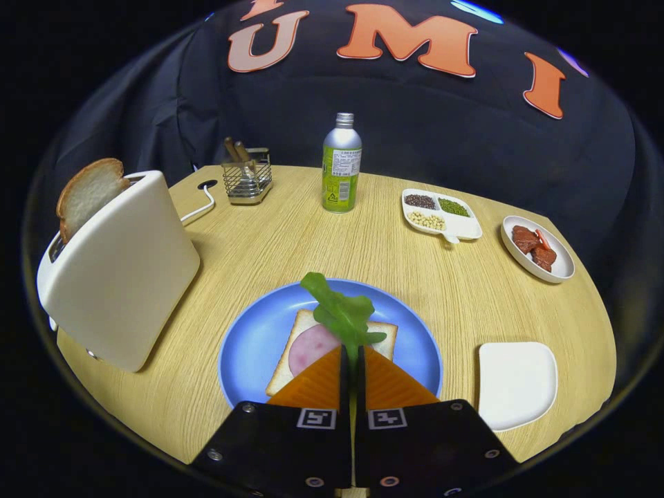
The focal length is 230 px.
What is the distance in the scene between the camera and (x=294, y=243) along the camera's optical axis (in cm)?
33.9

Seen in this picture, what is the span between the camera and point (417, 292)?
0.886 feet

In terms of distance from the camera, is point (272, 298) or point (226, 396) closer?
point (226, 396)

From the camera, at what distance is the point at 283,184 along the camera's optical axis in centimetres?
50.7

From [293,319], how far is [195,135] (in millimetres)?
930

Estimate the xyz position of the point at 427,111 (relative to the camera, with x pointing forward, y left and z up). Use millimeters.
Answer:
(450, -235, 422)

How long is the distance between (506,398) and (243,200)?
53.9 centimetres

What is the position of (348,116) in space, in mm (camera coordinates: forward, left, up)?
(296, -19, 238)

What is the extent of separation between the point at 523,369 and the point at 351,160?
0.420 meters

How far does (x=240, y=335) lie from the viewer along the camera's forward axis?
0.601 feet

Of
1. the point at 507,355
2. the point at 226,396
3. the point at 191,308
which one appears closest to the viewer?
the point at 226,396

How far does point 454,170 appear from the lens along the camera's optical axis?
0.547m

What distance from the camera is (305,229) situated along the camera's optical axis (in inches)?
14.52

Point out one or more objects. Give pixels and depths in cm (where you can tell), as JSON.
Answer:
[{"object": "white toaster", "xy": [120, 276]}, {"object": "leafy greens", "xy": [342, 311], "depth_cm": 16.2}, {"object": "blue plate", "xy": [251, 339], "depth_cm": 19.0}, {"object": "wire basket", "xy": [247, 178]}, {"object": "empty white tray", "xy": [517, 383], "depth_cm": 14.2}, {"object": "green bottle", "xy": [342, 166], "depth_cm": 34.1}]

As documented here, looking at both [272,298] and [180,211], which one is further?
[180,211]

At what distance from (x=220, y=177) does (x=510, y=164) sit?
0.829 metres

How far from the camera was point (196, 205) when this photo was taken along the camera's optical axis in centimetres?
42.5

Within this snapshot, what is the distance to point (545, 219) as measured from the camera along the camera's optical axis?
1.580 feet
